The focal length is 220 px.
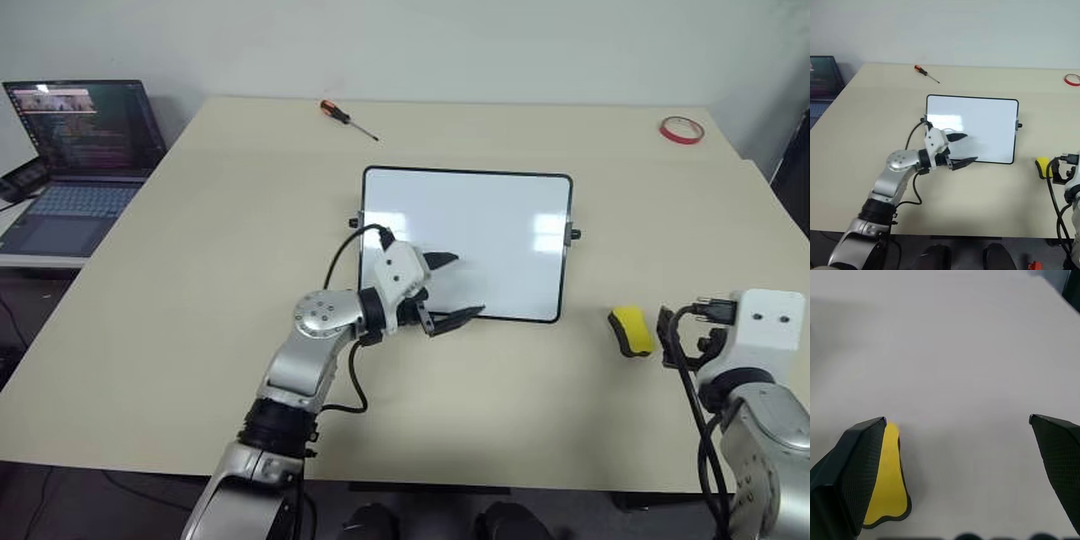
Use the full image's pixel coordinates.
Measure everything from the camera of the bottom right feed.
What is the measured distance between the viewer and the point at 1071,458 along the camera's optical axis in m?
0.075

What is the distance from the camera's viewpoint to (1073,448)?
0.074m

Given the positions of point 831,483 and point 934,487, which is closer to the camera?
point 831,483

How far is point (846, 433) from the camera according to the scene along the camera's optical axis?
7.4 centimetres

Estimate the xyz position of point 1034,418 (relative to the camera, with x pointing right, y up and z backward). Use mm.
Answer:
(42, -6, -106)

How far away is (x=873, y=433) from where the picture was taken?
0.087 m

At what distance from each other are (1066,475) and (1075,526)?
1.6 centimetres

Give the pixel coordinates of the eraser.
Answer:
(887, 478)

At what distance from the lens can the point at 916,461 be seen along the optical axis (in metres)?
0.188

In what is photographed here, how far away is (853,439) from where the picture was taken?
0.233ft

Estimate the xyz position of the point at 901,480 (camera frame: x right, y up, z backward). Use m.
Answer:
(-0.030, -0.053, -0.153)

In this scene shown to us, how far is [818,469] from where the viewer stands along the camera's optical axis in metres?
0.060

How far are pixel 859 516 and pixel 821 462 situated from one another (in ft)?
0.070

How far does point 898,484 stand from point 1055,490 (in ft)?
0.332

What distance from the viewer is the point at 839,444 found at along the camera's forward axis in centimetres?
6.9
